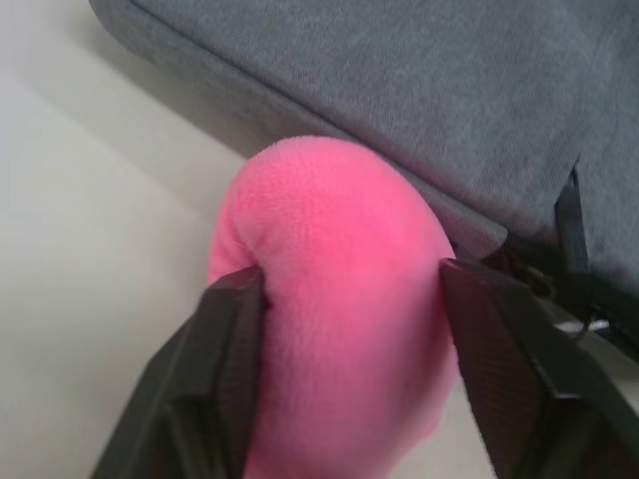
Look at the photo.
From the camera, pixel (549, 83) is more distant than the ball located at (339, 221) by 5.0cm.
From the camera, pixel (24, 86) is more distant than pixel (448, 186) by 3.7cm.
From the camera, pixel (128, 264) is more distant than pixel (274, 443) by 4.7cm.
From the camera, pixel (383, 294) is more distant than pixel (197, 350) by 2.1cm.
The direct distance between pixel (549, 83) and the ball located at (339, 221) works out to 10.2cm.
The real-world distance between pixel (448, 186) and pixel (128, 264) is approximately 10.2cm.
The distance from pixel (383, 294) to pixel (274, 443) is 3.7cm.
